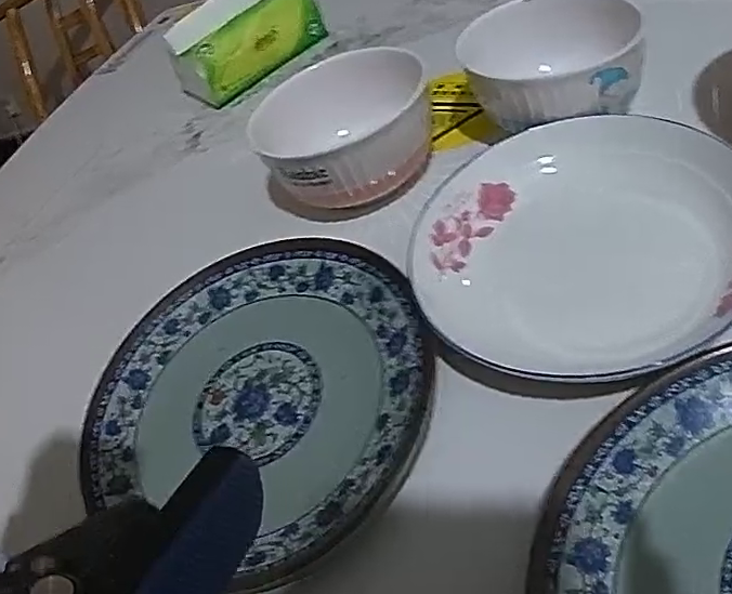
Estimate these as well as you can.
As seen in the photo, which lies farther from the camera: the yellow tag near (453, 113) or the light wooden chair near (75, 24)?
light wooden chair
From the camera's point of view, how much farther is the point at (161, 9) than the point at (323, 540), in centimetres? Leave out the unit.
134
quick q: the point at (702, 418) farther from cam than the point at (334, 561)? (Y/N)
N
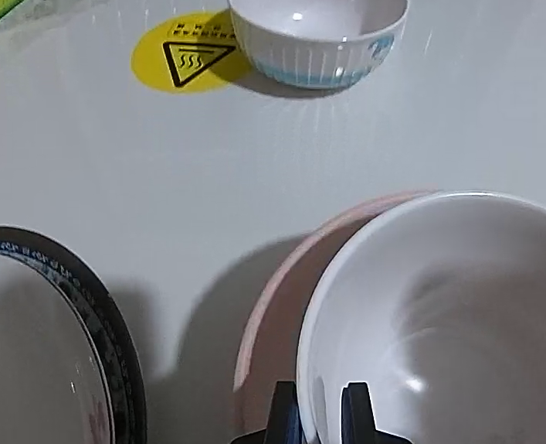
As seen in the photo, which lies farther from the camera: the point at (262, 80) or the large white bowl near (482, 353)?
point at (262, 80)
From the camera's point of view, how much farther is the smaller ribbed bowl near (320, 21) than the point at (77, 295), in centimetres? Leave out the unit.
14
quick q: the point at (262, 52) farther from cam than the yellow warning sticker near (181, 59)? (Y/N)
N
